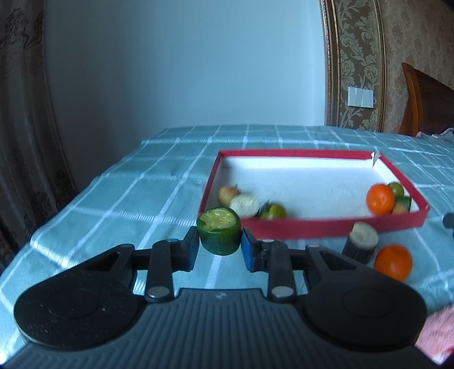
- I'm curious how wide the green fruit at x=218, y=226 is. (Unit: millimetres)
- 27 millimetres
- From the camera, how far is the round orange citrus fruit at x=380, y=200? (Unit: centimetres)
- 21.6 centimetres
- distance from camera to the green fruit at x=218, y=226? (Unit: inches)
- 5.2 inches
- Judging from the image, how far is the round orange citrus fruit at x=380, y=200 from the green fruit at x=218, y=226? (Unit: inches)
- 8.9 inches
